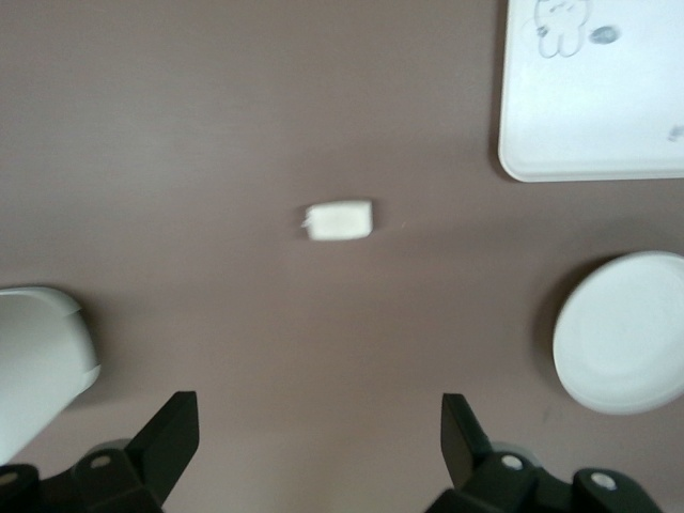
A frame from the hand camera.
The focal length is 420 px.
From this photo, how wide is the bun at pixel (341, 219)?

The span of the bun at pixel (341, 219) from edge to edge is 4.0 cm.

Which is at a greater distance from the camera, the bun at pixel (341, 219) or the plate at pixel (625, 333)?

Of the bun at pixel (341, 219) and the plate at pixel (625, 333), the one farther from the camera is the plate.

